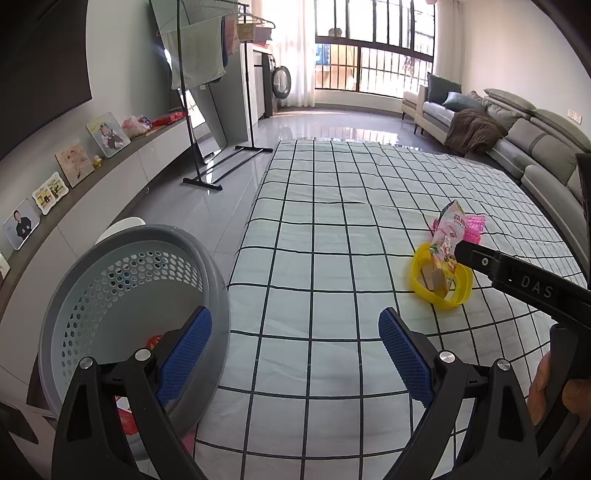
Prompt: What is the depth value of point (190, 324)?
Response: Roughly 87 mm.

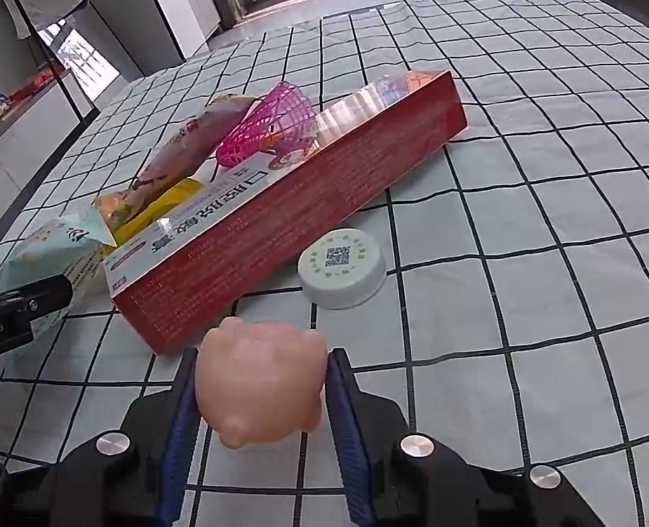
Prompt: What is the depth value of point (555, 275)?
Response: Roughly 167 mm.

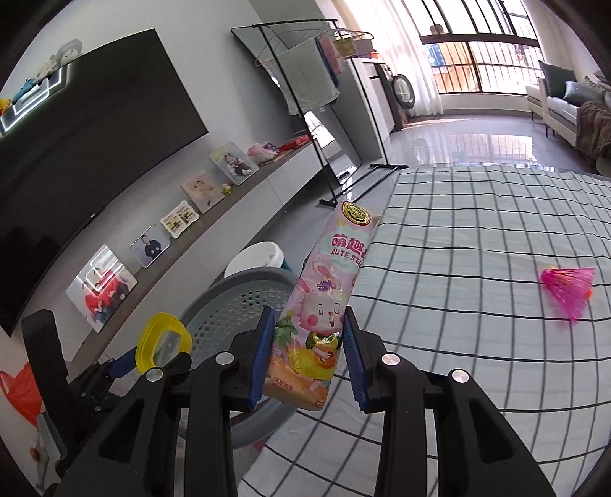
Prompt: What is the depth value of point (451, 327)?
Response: Roughly 188 mm.

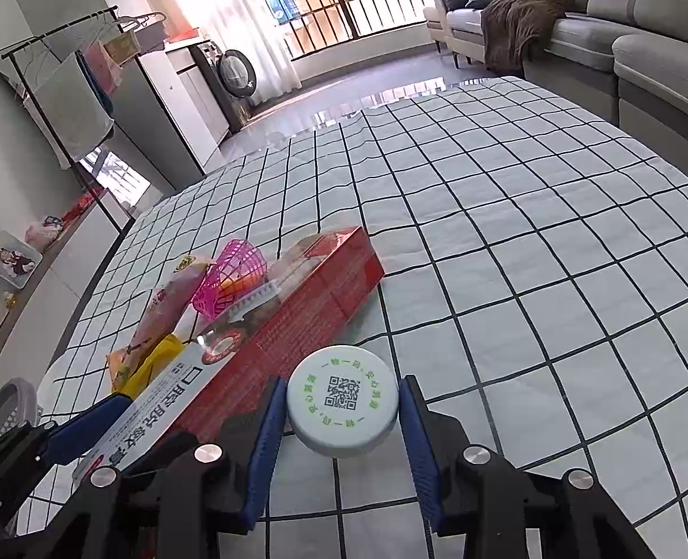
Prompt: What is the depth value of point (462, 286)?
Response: Roughly 206 mm.

